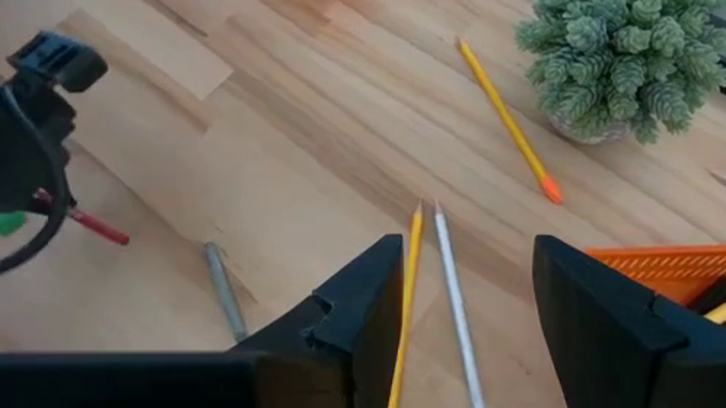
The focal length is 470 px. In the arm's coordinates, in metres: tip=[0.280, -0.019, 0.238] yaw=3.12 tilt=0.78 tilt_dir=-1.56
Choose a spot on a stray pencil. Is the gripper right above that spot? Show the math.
Stray pencil: pixel (457, 309)
Spot straight below the gripper: (454, 341)
Offset right in the picture ≈ 0.002 m
Offset up in the picture ≈ 0.022 m
Picture right, in the arm's axes = (cos(yaw), sin(yaw)) = (cos(3.12), sin(3.12)) = (-1.000, 0.022)
Picture up, in the arm's axes = (-sin(yaw), cos(yaw)) = (-0.022, -1.000)
Move = offset right * picture right + offset up * picture up = 0.002 * (-1.000, 0.022) + 0.022 * (-0.022, -1.000) = (-0.002, -0.022) m
Goal = tip + move = (0.280, -0.019) + (-0.002, -0.022) = (0.278, -0.041) m
Length of the move = sqrt((-0.002)^2 + (-0.022)^2) = 0.022 m
Lined up (within 0.02 m)? 0.022 >= 0.02, so no
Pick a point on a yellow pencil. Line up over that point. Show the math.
Yellow pencil: pixel (551, 188)
Spot straight below the gripper: (454, 341)
Offset right in the picture ≈ 0.079 m
Offset up in the picture ≈ 0.118 m
Picture right, in the arm's axes = (cos(yaw), sin(yaw)) = (cos(3.12), sin(3.12)) = (-1.000, 0.022)
Picture up, in the arm's axes = (-sin(yaw), cos(yaw)) = (-0.022, -1.000)
Move = offset right * picture right + offset up * picture up = 0.079 * (-1.000, 0.022) + 0.118 * (-0.022, -1.000) = (-0.082, -0.116) m
Goal = tip + move = (0.280, -0.019) + (-0.082, -0.116) = (0.198, -0.135) m
Length of the move = sqrt((-0.082)^2 + (-0.116)^2) = 0.142 m
Lined up to begin with (within 0.02 m)? 0.142 >= 0.02, so no
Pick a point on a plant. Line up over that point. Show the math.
Plant: pixel (626, 42)
Spot straight below the gripper: (454, 341)
Offset right in the picture ≈ 0.106 m
Offset up in the picture ≈ 0.167 m
Picture right, in the arm's axes = (cos(yaw), sin(yaw)) = (cos(3.12), sin(3.12)) = (-1.000, 0.022)
Picture up, in the arm's axes = (-sin(yaw), cos(yaw)) = (-0.022, -1.000)
Move = offset right * picture right + offset up * picture up = 0.106 * (-1.000, 0.022) + 0.167 * (-0.022, -1.000) = (-0.110, -0.165) m
Goal = tip + move = (0.280, -0.019) + (-0.110, -0.165) = (0.170, -0.184) m
Length of the move = sqrt((-0.110)^2 + (-0.165)^2) = 0.198 m
Lined up to begin with (within 0.02 m)? 0.198 >= 0.02, so no
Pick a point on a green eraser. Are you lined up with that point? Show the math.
Green eraser: pixel (10, 225)
Spot straight below the gripper: (454, 341)
Offset right in the picture ≈ -0.351 m
Offset up in the picture ≈ 0.083 m
Picture right, in the arm's axes = (cos(yaw), sin(yaw)) = (cos(3.12), sin(3.12)) = (-1.000, 0.022)
Picture up, in the arm's axes = (-sin(yaw), cos(yaw)) = (-0.022, -1.000)
Move = offset right * picture right + offset up * picture up = -0.351 * (-1.000, 0.022) + 0.083 * (-0.022, -1.000) = (0.349, -0.091) m
Goal = tip + move = (0.280, -0.019) + (0.349, -0.091) = (0.629, -0.110) m
Length of the move = sqrt(0.349^2 + (-0.091)^2) = 0.361 m
Lined up (within 0.02 m)? 0.361 >= 0.02, so no
